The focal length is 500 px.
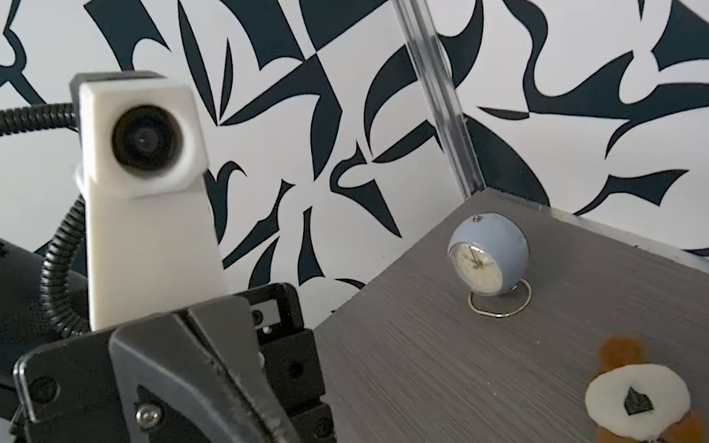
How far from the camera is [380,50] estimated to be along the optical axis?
73.8cm

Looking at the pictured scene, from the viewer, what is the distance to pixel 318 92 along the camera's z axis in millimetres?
711

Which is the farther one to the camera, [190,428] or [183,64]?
[183,64]

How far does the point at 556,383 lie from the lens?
47.9cm

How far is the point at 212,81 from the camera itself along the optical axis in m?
0.64

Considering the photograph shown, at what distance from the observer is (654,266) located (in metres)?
0.54

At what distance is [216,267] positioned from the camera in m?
0.17

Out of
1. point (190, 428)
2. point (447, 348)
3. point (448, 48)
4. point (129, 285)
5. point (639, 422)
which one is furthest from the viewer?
point (448, 48)

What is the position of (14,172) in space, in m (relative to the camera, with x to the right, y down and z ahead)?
(-0.389, -0.051, 0.565)

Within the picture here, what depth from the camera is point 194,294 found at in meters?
0.17

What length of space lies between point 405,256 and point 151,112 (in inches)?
24.37

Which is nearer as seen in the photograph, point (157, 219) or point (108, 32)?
point (157, 219)

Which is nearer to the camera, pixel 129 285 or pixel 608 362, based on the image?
pixel 129 285

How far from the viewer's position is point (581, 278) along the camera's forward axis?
570 mm

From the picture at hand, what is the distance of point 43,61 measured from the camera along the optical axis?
556 mm

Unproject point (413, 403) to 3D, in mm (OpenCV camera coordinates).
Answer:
(64, 190, 536)

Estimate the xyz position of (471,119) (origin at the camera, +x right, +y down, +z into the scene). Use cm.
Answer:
(17.6, -14.1, 77.7)

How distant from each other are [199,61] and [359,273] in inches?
15.04

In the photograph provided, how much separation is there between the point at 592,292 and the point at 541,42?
27.0 cm

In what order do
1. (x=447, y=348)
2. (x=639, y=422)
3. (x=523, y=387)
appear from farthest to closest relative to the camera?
1. (x=447, y=348)
2. (x=523, y=387)
3. (x=639, y=422)

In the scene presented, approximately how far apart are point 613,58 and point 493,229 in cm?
19.6

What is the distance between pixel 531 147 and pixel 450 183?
0.18 m

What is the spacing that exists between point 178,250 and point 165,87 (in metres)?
0.05
